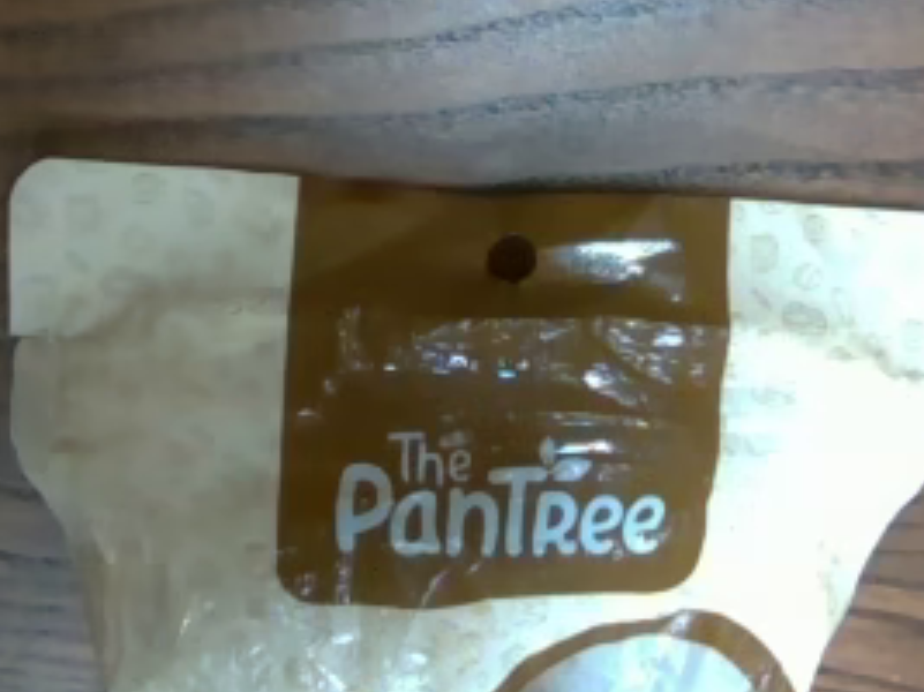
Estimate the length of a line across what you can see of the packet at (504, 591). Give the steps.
Physical size ≈ 13.3 cm
Endpoints: (84, 567), (841, 611)
Size in the image = √((841 - 84)² + (611 - 567)²) = 758 px
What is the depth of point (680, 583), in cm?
18.8
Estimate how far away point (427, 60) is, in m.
0.181
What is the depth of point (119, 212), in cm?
17.3
